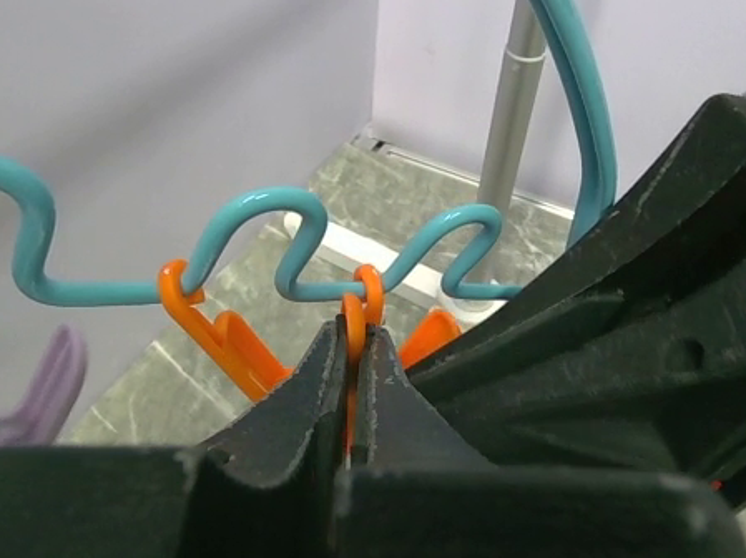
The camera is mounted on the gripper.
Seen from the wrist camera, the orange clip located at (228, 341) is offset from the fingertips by 0.03 m left.
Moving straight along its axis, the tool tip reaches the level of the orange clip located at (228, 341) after 0.01 m.
